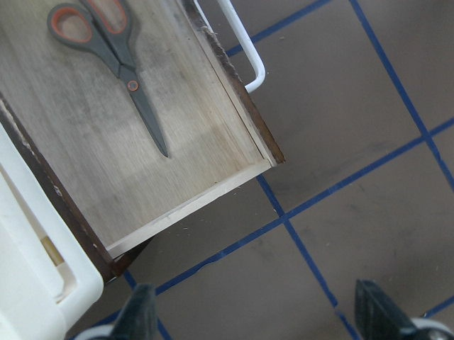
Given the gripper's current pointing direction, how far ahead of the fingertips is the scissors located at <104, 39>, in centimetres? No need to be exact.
around 19 cm

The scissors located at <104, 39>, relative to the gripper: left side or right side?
left

